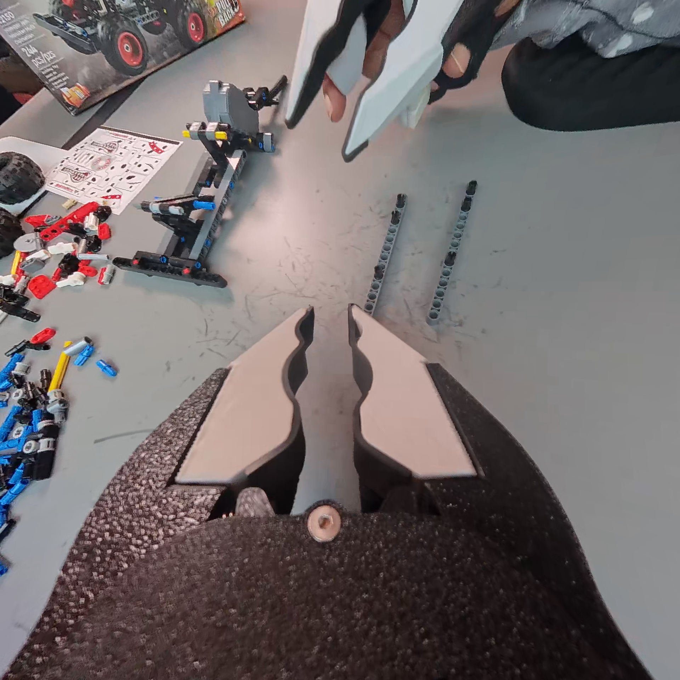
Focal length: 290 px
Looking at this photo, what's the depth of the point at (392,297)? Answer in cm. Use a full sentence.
Looking through the camera, the point at (392,297) is about 19.2 cm away.
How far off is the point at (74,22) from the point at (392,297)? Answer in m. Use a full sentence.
The direct distance between the point at (392,297) and the point at (74,22) works out to 0.469 m.
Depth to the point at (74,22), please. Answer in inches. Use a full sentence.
The point at (74,22) has a depth from the camera of 12.2 in.
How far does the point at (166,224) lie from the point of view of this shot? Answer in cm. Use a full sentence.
From the viewpoint of this photo, the point at (166,224) is 22.0 cm away.
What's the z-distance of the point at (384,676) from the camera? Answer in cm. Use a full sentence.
Looking through the camera, the point at (384,676) is about 3.7 cm away.
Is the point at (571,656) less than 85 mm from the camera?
Yep
